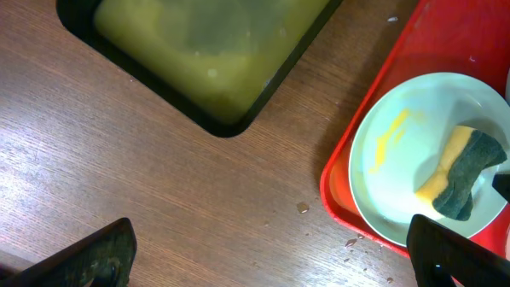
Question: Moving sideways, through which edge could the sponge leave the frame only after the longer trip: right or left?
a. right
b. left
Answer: b.

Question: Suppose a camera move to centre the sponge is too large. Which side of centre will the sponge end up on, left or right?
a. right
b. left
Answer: b.

